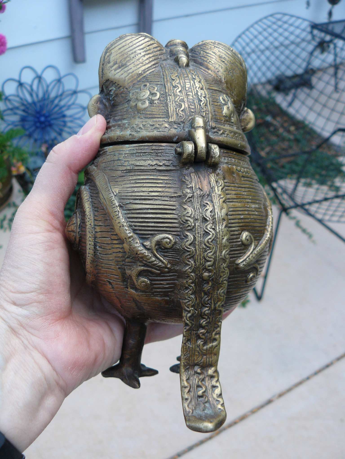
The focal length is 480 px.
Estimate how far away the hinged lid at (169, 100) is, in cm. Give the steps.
Endpoints: (88, 113), (251, 113)
True size ≈ 9.5 cm
Size in the image = 251 − 88 = 163 px
Distance = focal length × true size ÷ size in the image = 480 × 9.5 ÷ 163 = 28.0 cm
